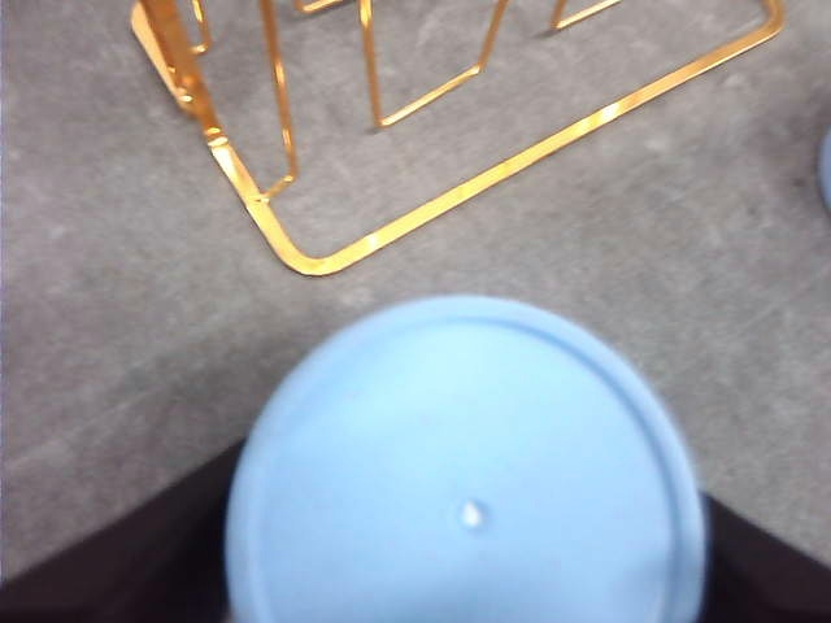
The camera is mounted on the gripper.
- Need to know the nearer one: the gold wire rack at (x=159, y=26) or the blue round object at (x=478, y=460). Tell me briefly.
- The blue round object sits closer.
